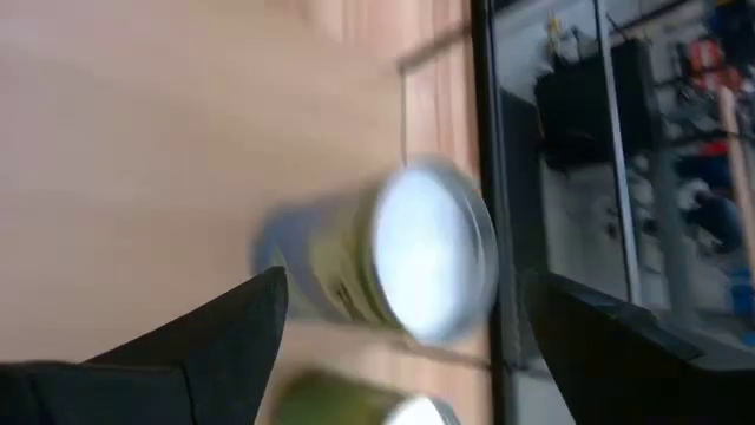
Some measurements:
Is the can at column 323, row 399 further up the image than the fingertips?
no
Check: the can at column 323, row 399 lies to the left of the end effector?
yes
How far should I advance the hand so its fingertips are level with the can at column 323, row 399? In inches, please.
2.4
